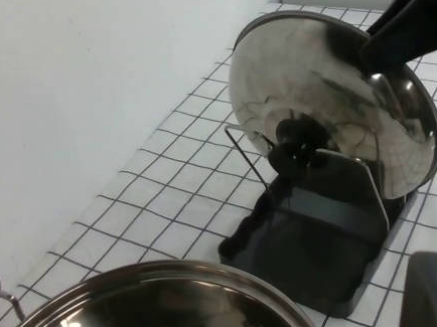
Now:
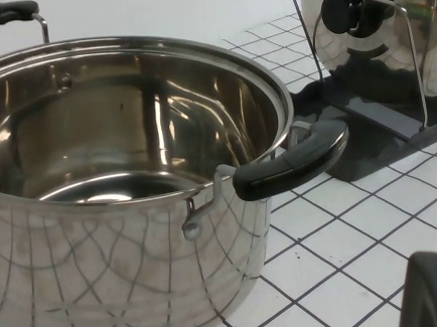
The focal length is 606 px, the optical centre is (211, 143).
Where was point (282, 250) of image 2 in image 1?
out of view
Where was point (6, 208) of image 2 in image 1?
out of view
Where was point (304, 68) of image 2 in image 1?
[238, 167]
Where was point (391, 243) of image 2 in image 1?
out of view
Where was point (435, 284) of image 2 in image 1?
on the gripper
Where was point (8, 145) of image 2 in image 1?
out of view
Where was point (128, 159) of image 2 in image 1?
out of view
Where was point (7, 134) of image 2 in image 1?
out of view
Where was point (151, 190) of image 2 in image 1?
out of view
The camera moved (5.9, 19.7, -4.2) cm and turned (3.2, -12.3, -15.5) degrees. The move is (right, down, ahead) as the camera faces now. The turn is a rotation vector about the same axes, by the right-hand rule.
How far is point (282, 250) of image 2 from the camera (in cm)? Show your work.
In image 1: out of view, so can't triangulate
Estimated depth ≈ 47.3 cm
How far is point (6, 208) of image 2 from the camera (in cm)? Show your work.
In image 1: out of view, so can't triangulate
Estimated depth ≈ 31.6 cm
